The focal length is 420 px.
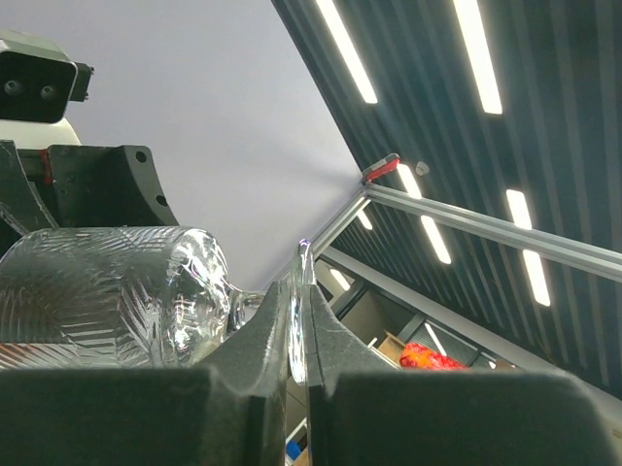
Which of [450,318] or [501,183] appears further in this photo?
[450,318]

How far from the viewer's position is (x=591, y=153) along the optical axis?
2.148 metres

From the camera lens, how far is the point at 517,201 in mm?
2804

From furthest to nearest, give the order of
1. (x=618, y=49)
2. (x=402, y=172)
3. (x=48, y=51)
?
1. (x=402, y=172)
2. (x=618, y=49)
3. (x=48, y=51)

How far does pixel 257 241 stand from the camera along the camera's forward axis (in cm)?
95.2

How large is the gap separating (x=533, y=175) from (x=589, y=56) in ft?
2.935

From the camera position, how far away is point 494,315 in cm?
470.7

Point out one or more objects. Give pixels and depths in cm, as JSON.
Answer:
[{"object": "bowl", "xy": [100, 298], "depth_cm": 14.2}]

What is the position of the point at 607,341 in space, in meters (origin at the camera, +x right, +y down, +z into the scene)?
(2.513, 0.918, 3.529)

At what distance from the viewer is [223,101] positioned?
0.811m

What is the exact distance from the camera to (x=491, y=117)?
8.108 feet

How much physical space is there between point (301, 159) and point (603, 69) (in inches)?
62.95

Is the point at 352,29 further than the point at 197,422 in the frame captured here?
Yes

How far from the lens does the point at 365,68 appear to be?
2.975 metres

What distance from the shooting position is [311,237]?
3.433 ft

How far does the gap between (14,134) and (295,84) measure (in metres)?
0.724

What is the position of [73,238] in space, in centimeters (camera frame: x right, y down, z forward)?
(-9.5, 0.2, 16.4)

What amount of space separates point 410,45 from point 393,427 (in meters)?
2.785
